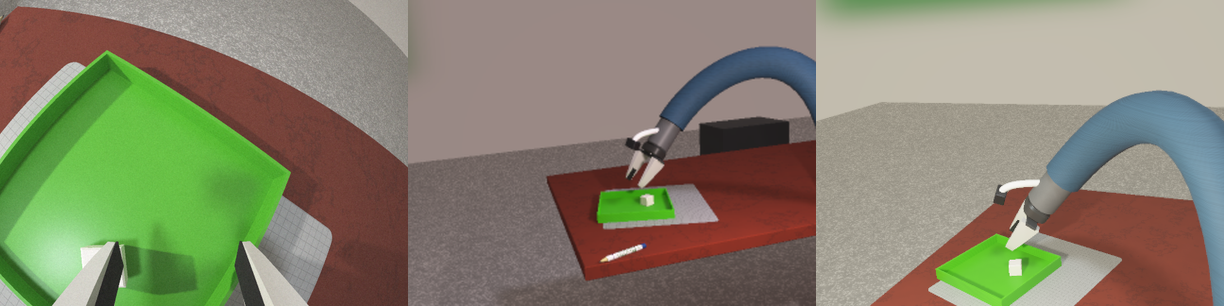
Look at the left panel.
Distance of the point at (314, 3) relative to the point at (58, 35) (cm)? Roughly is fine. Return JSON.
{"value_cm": 282}
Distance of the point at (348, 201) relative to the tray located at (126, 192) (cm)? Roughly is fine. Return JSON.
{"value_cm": 23}
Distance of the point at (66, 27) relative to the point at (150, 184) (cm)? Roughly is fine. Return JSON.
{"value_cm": 20}
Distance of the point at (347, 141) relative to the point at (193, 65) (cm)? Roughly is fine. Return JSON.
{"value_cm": 21}
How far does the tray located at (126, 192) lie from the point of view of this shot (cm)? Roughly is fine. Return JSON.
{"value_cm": 14}
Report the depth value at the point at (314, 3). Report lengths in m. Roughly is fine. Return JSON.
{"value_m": 1.92}
